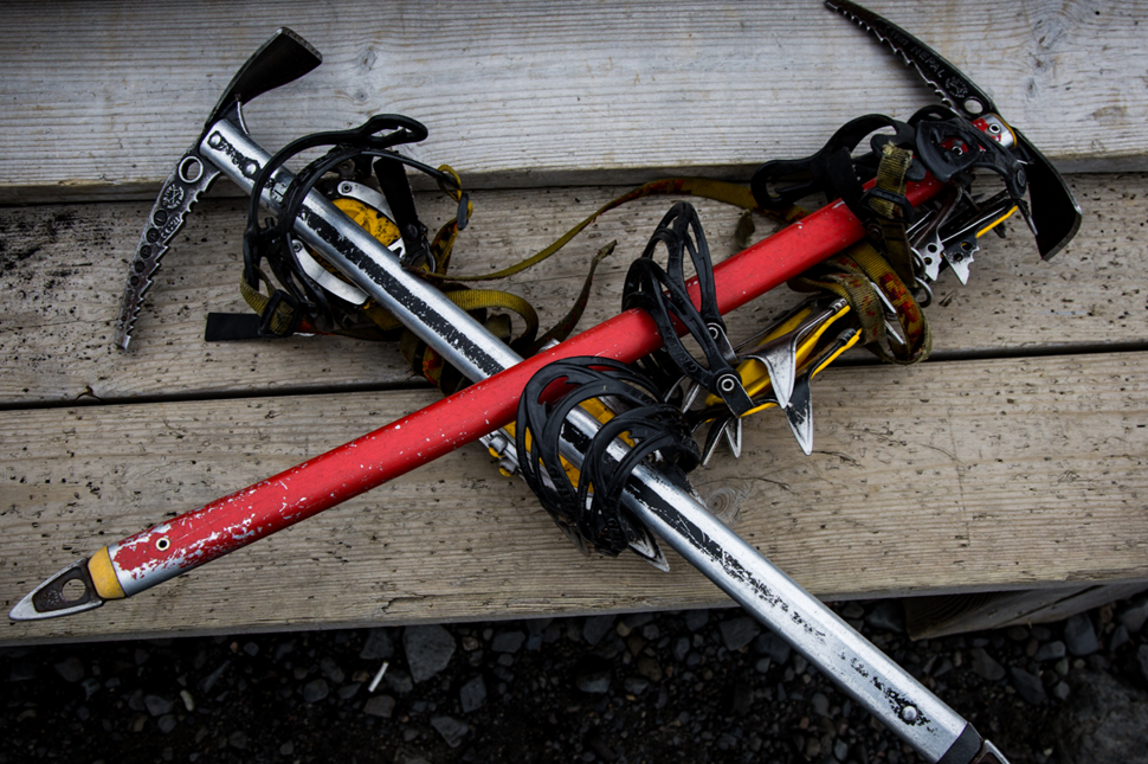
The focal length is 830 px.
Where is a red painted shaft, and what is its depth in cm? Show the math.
Pixel: (458, 415)
Edge pixels: (121, 580), (937, 184)
Size in the image = √((937 − 121)² + (580 − 184)²) = 907 px
Real size ≈ 56.1 cm
Distance = focal length × real size ÷ size in the image = 830 × 56.1 ÷ 907 = 51.3 cm
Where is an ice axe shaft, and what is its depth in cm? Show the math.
Pixel: (497, 410)
Edge pixels: (201, 149), (965, 724)
Size in the image = √((965 − 201)² + (724 − 149)²) = 956 px
Real size ≈ 59.7 cm
Distance = focal length × real size ÷ size in the image = 830 × 59.7 ÷ 956 = 51.8 cm
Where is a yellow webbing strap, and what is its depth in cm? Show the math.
Pixel: (640, 192)
Edge pixels: (451, 277), (799, 209)
Size in the image = √((799 − 451)² + (277 − 209)²) = 355 px
Real size ≈ 27.5 cm
Distance = focal length × real size ÷ size in the image = 830 × 27.5 ÷ 355 = 64.3 cm
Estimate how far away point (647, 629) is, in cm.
84.8
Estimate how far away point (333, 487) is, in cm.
50.7
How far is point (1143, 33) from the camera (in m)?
0.662
